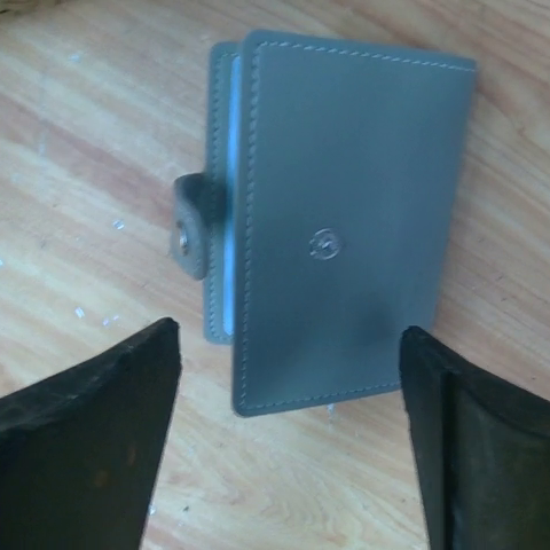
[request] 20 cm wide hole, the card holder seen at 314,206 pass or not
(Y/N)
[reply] Y
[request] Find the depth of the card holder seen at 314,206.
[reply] Its depth is about 13.0 cm.
